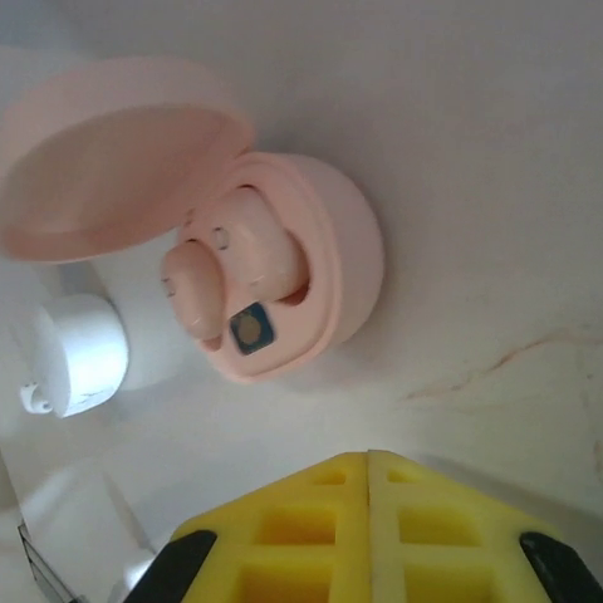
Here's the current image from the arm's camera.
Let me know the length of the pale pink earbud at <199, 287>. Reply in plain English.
In real life, the pale pink earbud at <199, 287> is about 0.022 meters long.
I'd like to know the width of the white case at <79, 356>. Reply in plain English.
The estimated width of the white case at <79, 356> is 0.034 meters.
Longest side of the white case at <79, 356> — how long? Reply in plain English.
The length of the white case at <79, 356> is about 0.051 meters.
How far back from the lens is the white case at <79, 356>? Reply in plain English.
The white case at <79, 356> is at a depth of 0.180 meters.
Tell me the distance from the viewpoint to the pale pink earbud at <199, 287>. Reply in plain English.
Relative to the camera, the pale pink earbud at <199, 287> sits at a depth of 0.104 meters.
